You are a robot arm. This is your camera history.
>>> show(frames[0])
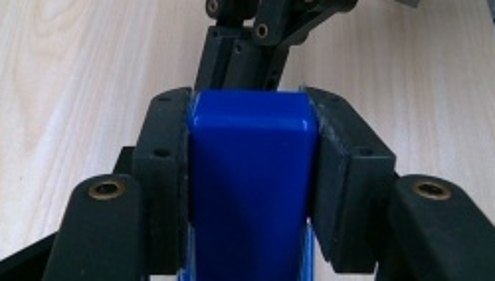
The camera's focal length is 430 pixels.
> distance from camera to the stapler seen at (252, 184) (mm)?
approximately 78 millimetres
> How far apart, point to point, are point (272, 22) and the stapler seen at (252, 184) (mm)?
approximately 80 millimetres
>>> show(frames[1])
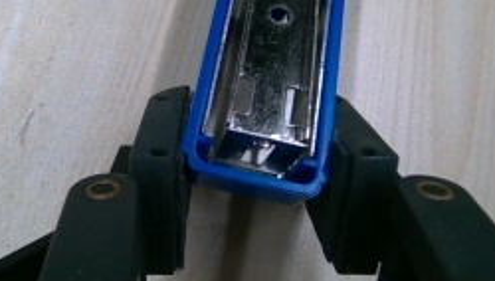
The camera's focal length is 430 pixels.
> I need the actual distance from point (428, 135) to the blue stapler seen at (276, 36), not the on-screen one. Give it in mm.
approximately 62 millimetres
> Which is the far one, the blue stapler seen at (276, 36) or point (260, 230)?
point (260, 230)
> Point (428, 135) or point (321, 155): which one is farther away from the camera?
point (428, 135)
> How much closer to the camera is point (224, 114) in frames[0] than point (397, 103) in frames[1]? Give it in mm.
51 millimetres
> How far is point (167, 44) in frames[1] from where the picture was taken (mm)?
approximately 119 millimetres
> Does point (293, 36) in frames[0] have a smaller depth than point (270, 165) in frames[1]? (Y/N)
N
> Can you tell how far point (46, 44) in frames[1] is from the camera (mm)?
approximately 114 millimetres
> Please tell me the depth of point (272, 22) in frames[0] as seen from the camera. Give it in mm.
approximately 143 millimetres
